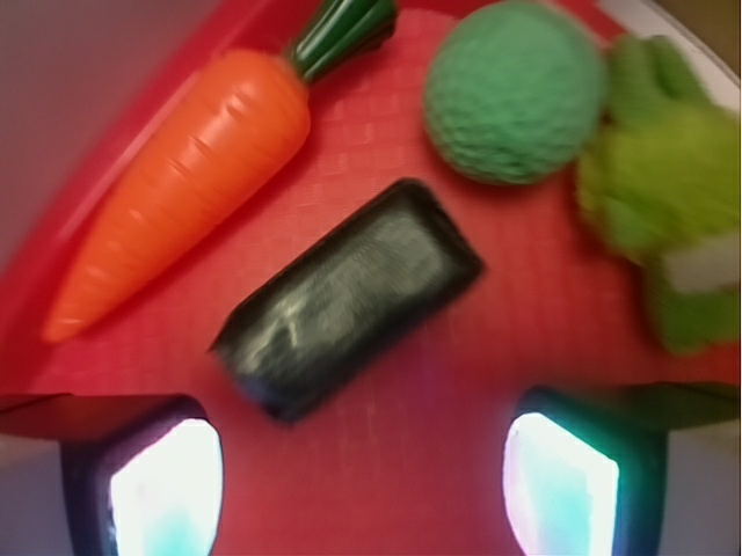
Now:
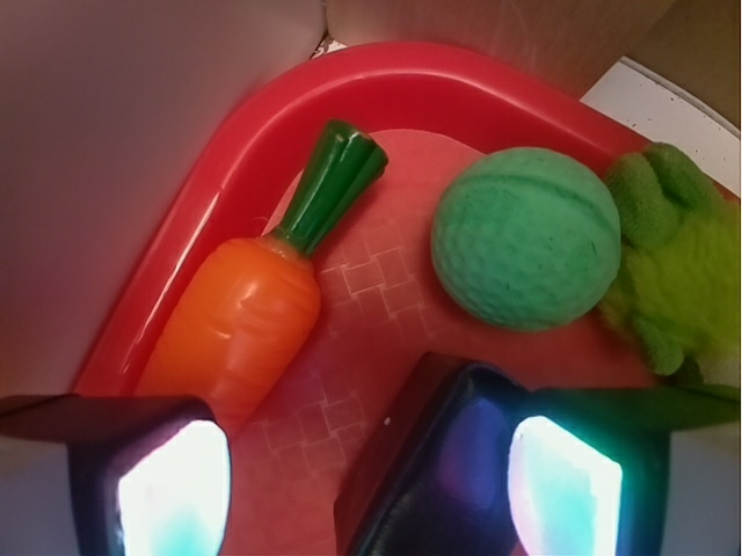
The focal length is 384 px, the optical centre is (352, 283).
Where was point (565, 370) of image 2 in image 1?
[535, 260]
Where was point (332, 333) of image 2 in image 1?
[317, 176]
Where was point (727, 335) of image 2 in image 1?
[702, 222]
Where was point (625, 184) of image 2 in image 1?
[618, 61]
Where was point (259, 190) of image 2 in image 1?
[280, 32]
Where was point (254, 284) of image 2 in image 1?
[250, 78]
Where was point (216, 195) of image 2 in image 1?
[240, 21]
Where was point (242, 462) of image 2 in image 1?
[207, 277]
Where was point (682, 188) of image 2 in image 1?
[674, 77]
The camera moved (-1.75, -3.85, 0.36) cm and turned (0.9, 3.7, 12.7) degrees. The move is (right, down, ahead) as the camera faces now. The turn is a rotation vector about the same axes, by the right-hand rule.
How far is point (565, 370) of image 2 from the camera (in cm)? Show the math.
Same point in image 1: (535, 260)
Lens distortion: small
Without the rotation = (535, 260) rotated by (-0.9, -3.7, -12.7) degrees = (497, 231)
Shift in y = 231 - 370 = -139 px
Pixels from centre = 231 - 283 = -52 px
Depth = (focal length * move down - pixels from centre * move ahead) / shift = (384 * (-3.85) - (-52) * 0.36) / (-139) = (-1478.4 - (-18.72)) / (-139) = -1459.68 / (-139) = 10.5 cm
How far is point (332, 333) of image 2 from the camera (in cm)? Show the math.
Same point in image 1: (317, 176)
Lens distortion: small
Without the rotation = (317, 176) rotated by (-0.9, -3.7, -12.7) degrees = (270, 194)
Shift in y = 194 - 333 = -139 px
Pixels from centre = 194 - 283 = -89 px
Depth = (focal length * move down - pixels from centre * move ahead) / shift = (384 * (-3.85) - (-89) * 0.36) / (-139) = (-1478.4 - (-32.04)) / (-139) = -1446.36 / (-139) = 10.4 cm
